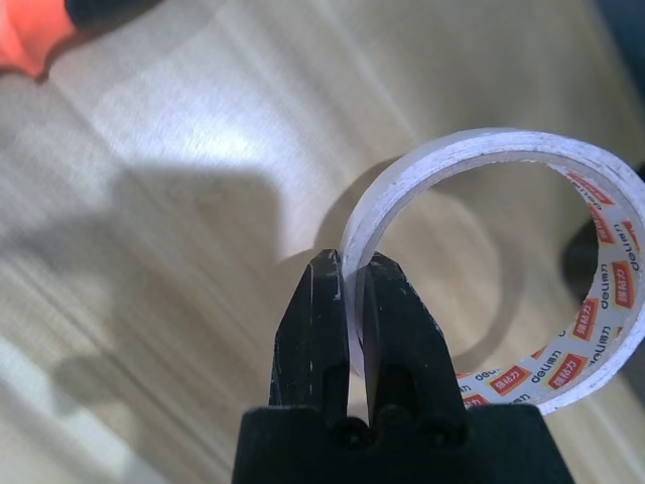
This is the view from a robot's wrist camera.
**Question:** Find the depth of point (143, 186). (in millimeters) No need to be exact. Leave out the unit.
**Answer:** 117

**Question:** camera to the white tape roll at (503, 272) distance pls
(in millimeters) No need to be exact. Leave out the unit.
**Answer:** 153

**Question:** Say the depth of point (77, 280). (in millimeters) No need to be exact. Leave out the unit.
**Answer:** 113

